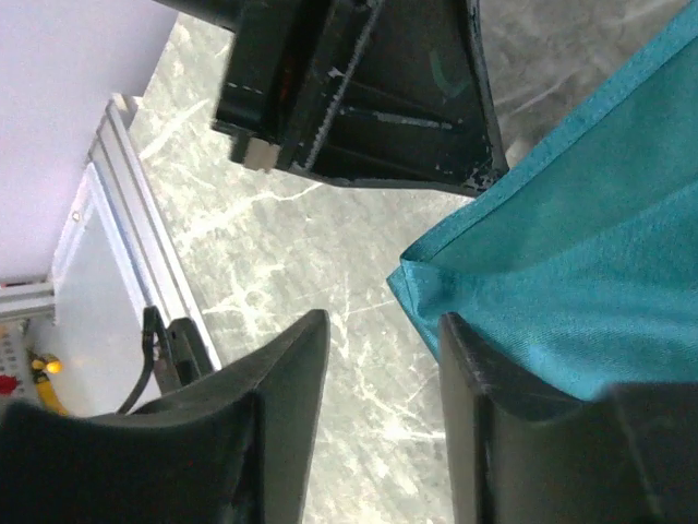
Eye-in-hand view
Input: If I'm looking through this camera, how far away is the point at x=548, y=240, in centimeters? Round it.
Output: about 17 centimeters
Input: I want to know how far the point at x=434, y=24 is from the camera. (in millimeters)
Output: about 118 millimeters
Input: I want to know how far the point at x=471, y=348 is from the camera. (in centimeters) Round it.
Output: about 10 centimeters
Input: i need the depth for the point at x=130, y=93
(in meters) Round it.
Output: about 0.42 meters
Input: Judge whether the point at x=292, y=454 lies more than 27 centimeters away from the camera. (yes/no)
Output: no
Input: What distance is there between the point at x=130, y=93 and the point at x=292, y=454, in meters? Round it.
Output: about 0.39 meters
